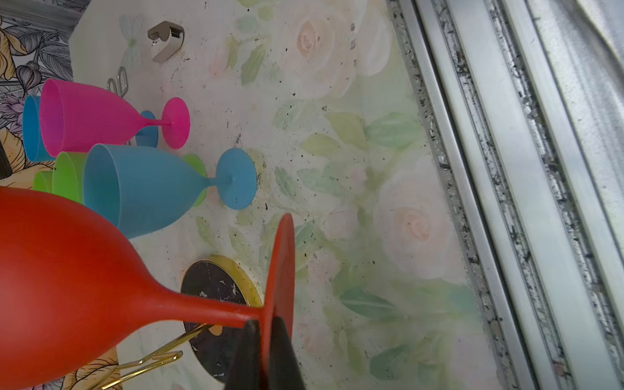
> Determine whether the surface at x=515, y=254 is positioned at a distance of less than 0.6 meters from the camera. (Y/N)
Y
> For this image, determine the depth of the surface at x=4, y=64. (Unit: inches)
In this image, the depth of the surface at x=4, y=64 is roughly 21.0 inches.
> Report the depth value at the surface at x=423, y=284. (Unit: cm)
In this image, the depth of the surface at x=423, y=284 is roughly 27.8 centimeters.
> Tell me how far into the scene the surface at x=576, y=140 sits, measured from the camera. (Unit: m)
The surface at x=576, y=140 lies at roughly 0.220 meters from the camera.
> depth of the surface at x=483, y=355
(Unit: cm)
From the viewpoint of this photo, the surface at x=483, y=355 is 26.3 centimeters away.
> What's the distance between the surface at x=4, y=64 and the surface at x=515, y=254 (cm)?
The straight-line distance between the surface at x=4, y=64 and the surface at x=515, y=254 is 91.8 centimeters.
